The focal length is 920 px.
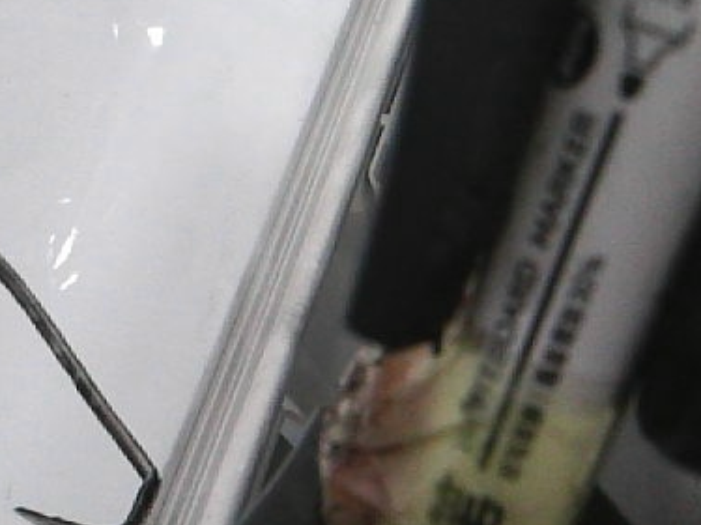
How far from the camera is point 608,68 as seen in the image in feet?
0.172

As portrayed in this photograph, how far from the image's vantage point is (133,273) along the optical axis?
221 millimetres

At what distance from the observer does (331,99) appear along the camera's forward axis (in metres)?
0.260

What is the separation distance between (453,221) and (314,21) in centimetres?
21.6

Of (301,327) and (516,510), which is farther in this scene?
(301,327)

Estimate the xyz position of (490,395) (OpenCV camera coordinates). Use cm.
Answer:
(1.0, 1.0, 6.6)

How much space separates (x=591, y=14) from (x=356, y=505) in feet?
0.148

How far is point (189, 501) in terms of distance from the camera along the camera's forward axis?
214 mm

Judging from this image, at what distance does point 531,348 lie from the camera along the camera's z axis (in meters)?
0.062

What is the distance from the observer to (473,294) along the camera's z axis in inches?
2.41

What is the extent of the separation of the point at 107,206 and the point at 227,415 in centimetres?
5.6

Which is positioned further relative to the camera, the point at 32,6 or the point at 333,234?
the point at 333,234

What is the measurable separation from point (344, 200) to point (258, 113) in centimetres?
3.3

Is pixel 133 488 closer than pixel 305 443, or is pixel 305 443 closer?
pixel 305 443

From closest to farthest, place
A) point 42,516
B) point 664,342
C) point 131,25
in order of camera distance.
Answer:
point 664,342, point 42,516, point 131,25

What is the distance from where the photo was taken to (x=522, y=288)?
0.060 m

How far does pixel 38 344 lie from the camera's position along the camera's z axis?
0.208 metres

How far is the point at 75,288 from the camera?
0.702ft

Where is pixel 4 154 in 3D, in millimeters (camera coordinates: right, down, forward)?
(-76, -24, 211)

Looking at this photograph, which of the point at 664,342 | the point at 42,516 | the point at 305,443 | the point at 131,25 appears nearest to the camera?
the point at 664,342

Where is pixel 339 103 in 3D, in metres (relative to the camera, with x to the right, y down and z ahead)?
(-0.003, -0.045, 0.260)

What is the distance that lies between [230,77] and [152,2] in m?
0.026

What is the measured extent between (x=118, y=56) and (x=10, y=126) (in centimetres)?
3.2
